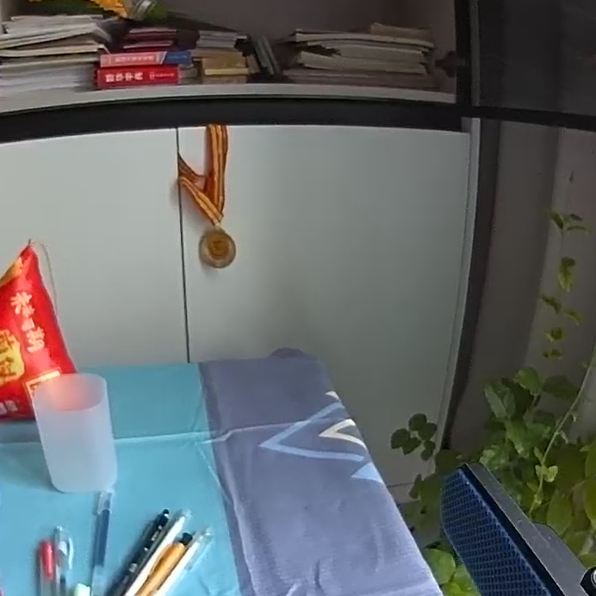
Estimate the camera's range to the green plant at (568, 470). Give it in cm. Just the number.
55.1
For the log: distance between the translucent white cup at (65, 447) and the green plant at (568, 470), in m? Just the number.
0.596
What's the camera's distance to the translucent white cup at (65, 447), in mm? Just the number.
445
